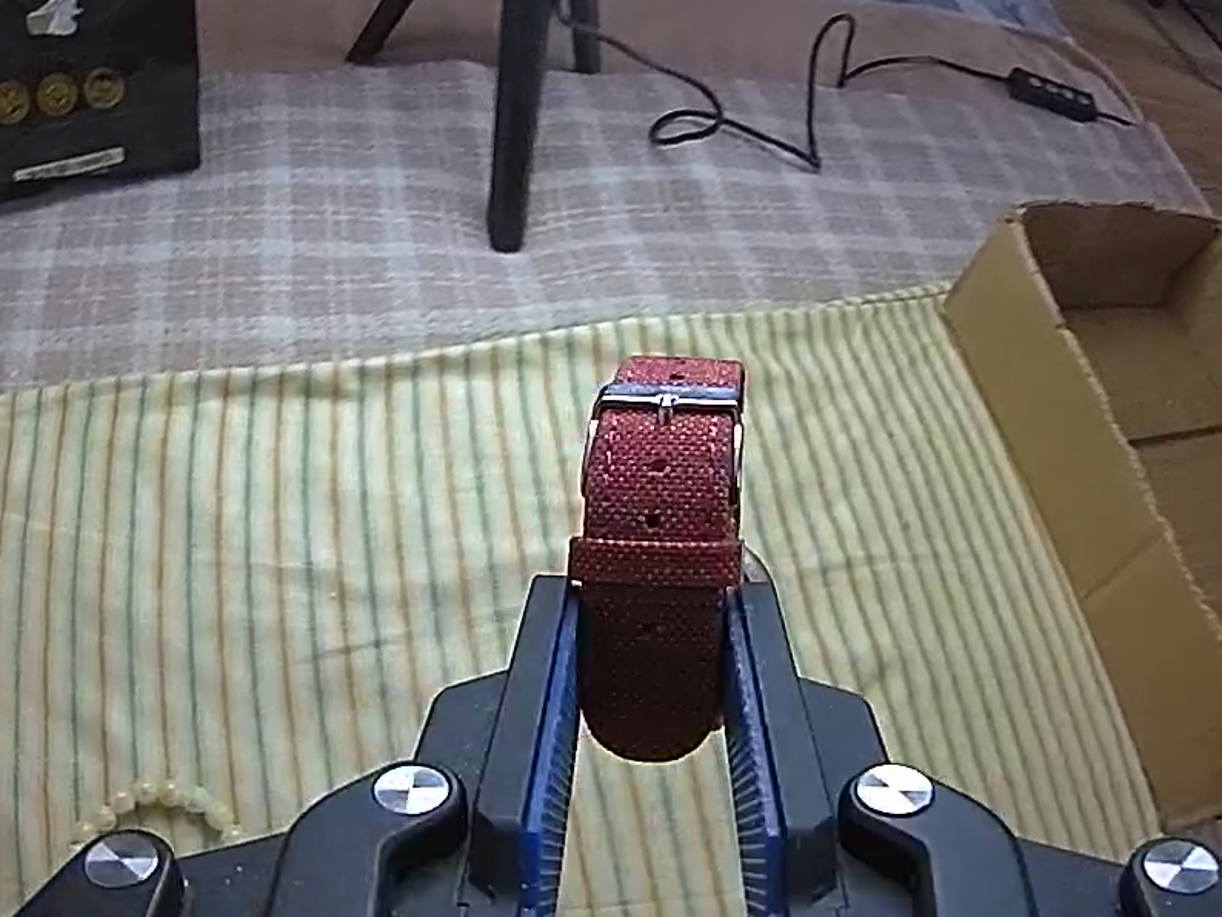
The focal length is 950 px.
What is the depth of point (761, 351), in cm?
36.7
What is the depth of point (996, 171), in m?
0.50
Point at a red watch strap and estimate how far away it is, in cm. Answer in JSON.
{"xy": [654, 560], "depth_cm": 11.3}
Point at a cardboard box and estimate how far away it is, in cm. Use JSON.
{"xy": [1219, 511], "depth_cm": 37.9}
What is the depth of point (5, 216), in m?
0.32
